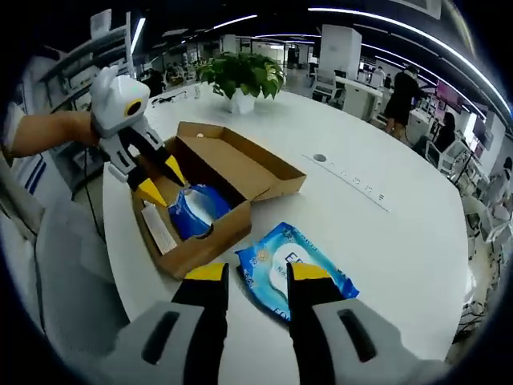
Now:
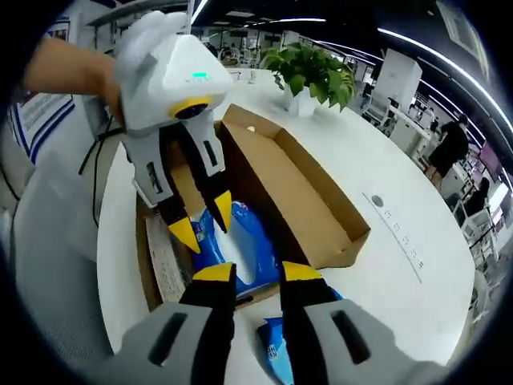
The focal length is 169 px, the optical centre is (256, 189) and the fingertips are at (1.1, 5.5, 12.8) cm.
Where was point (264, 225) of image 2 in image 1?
[219, 192]
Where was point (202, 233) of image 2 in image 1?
[179, 208]
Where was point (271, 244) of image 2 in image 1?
[226, 202]
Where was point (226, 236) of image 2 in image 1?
[195, 203]
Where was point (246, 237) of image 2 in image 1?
[209, 201]
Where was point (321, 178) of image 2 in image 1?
[259, 153]
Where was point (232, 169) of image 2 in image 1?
[192, 166]
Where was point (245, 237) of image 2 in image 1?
[208, 202]
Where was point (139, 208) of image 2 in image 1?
[134, 204]
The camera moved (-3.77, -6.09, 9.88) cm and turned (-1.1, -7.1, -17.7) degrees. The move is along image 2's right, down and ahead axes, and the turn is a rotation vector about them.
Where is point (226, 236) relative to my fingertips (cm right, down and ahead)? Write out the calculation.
Same point in image 1: (195, 203)
Lens distortion: small
Without the rotation = (195, 203) rotated by (1.1, 7.1, 17.7) degrees = (217, 184)
Disparity in y = 184 - 236 = -52 px
Pixels from centre = 184 - 189 = -5 px
Depth = (focal length * move down - pixels from centre * move ahead) / disparity = (169 * (-6.09) - (-5) * 9.88) / (-52) = (-1029.21 - (-49.4)) / (-52) = -979.81 / (-52) = 18.8 cm
Right of the camera: about -3.6 cm
Down from the camera: about 5.4 cm
Offset = (right, down, depth) - fingertips = (-3.6, 5.4, 18.8) - (1.1, 5.5, 12.8) = (-4.7, -0.1, 6.0) cm
Is that point where the fingertips would close? no
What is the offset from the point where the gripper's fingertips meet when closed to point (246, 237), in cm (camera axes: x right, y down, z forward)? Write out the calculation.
Same point in image 1: (209, 201)
Lens distortion: small
Without the rotation = (209, 201) rotated by (1.1, 7.1, 17.7) degrees = (230, 186)
Disparity in y = 186 - 237 = -51 px
Pixels from centre = 186 - 189 = -3 px
Depth = (focal length * move down - pixels from centre * move ahead) / disparity = (169 * (-6.09) - (-3) * 9.88) / (-51) = (-1029.21 - (-29.64)) / (-51) = -999.57 / (-51) = 19.6 cm
Right of the camera: about -1.3 cm
Down from the camera: about 5.7 cm
Offset = (right, down, depth) - fingertips = (-1.3, 5.7, 19.6) - (1.1, 5.5, 12.8) = (-2.4, 0.2, 6.8) cm
Is that point where the fingertips would close? no
